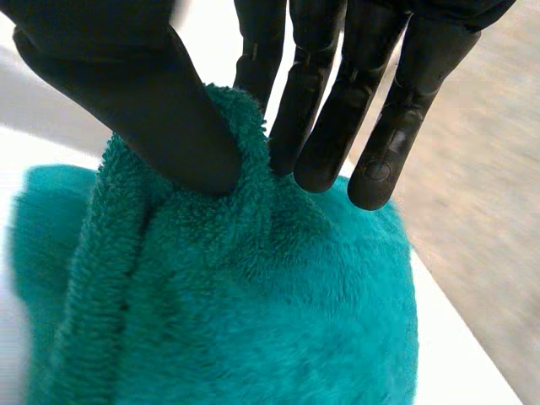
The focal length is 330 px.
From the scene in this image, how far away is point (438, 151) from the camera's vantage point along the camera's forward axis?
2.251 ft

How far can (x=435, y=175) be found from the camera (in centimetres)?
67.8

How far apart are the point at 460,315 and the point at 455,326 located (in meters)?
0.062

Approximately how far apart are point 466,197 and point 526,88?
0.222 metres

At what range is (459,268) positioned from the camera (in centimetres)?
60.5

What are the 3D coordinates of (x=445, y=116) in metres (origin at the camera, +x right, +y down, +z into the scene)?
(0.375, -0.176, 0.692)

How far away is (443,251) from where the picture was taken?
633 mm

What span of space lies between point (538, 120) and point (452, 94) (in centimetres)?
16.8

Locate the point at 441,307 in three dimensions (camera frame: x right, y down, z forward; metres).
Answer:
(0.292, 0.181, 0.552)

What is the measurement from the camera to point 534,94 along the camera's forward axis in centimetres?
58.8

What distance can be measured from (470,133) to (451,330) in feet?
1.238

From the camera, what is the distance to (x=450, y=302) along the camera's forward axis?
600 mm

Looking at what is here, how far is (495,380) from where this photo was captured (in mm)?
493

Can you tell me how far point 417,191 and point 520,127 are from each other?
0.679ft

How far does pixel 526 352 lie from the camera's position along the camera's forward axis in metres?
0.512

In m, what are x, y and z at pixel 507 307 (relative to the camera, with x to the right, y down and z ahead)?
(0.396, 0.177, 0.541)

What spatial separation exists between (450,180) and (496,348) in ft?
0.996

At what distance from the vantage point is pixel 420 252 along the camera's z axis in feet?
2.170
